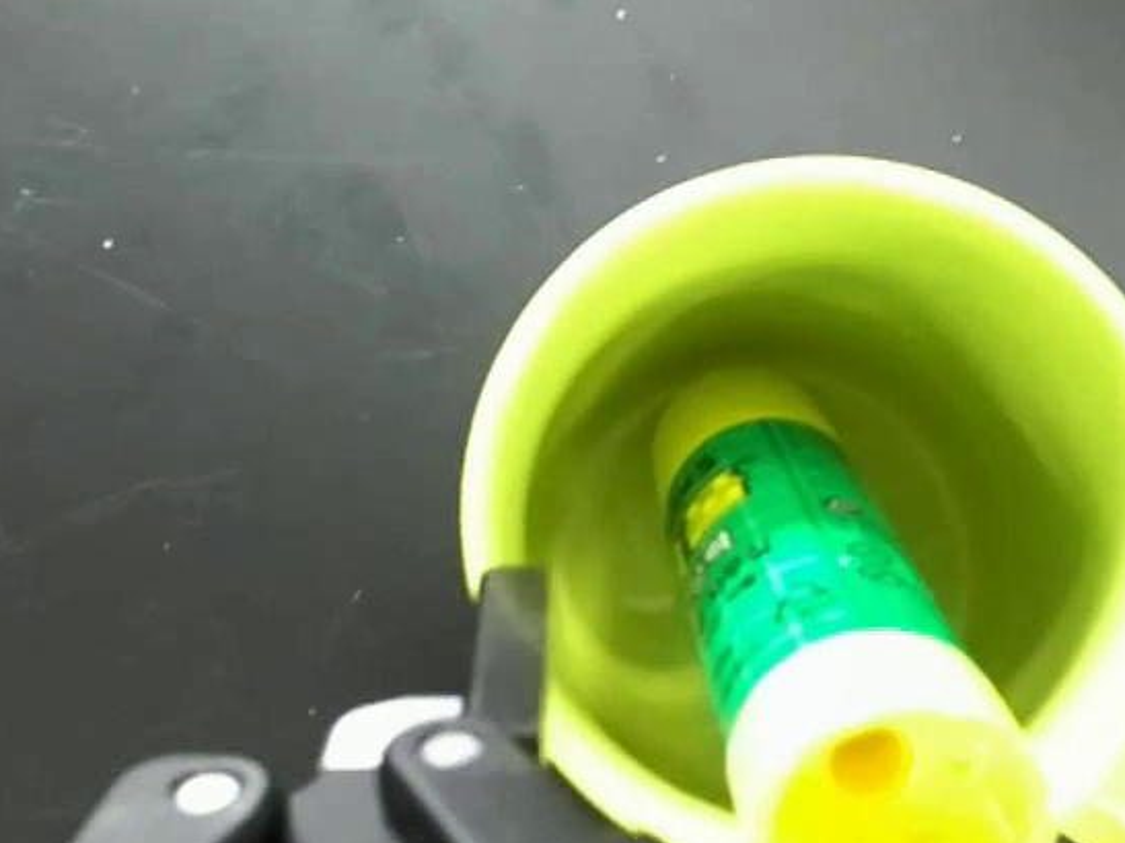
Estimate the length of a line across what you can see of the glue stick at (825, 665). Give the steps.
Actual size ≈ 2.7 cm
Edge pixels: (713, 692), (953, 636)
Size in the image = √((953 - 713)² + (692 - 636)²) = 246 px
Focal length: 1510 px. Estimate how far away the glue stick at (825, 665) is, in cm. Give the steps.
Distance = focal length · actual size / size in the image = 1510 · 2.7 / 246 = 16.6 cm
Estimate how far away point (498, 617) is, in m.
0.149
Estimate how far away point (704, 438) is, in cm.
22.0
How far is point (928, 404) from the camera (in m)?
0.226
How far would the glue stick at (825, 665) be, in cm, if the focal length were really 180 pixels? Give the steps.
Distance = focal length · actual size / size in the image = 180 · 2.7 / 246 = 2.0 cm
